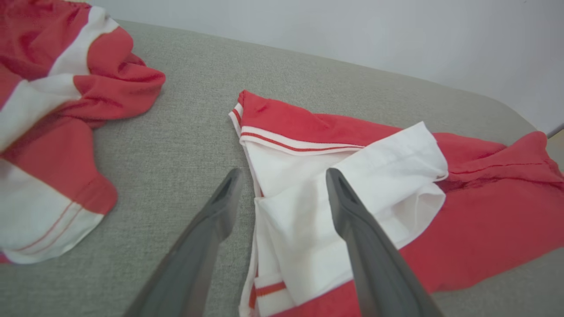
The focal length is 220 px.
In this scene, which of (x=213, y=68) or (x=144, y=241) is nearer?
(x=144, y=241)

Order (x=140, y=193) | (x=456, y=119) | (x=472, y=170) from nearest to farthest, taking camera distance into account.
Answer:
(x=140, y=193) < (x=472, y=170) < (x=456, y=119)

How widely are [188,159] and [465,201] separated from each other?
221 mm

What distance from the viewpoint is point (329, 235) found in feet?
0.372

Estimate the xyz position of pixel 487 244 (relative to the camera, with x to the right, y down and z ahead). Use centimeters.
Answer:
(15.4, 6.7, 15.2)

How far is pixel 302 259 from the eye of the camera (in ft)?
0.351

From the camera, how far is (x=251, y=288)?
111 mm

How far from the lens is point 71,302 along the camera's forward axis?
0.095 m

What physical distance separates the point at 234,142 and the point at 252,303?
0.352 feet

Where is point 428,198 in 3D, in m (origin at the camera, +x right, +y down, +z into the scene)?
(0.095, 0.028, 0.135)

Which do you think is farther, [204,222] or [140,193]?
[140,193]

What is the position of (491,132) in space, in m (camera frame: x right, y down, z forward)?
(0.310, -0.031, 0.302)

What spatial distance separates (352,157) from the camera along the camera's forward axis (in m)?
0.129

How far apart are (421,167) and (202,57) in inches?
9.38

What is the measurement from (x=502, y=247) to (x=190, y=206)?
227 millimetres

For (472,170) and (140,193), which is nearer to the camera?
(140,193)

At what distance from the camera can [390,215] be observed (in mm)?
136

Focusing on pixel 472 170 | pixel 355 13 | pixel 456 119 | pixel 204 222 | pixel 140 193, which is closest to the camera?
pixel 204 222

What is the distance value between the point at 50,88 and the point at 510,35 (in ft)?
3.193

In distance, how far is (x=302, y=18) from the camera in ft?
1.496

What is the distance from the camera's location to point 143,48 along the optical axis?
0.229 m

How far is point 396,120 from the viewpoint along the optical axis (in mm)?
249

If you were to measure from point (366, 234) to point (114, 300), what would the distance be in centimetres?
12.0
